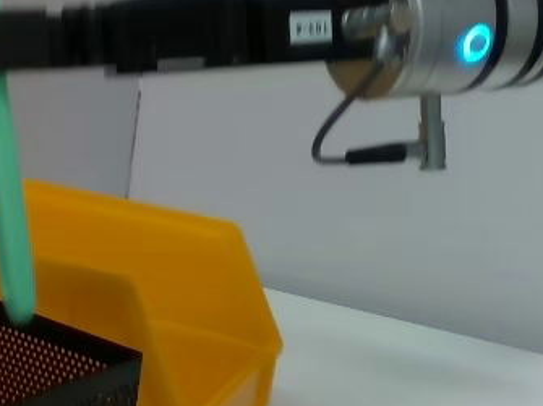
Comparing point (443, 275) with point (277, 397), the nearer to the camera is point (277, 397).
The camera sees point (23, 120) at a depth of 69.8 centimeters.
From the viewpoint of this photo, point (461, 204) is 82.3 centimeters away.
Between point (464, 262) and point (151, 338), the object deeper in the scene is point (464, 262).
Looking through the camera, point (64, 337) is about 35.0 centimeters away.
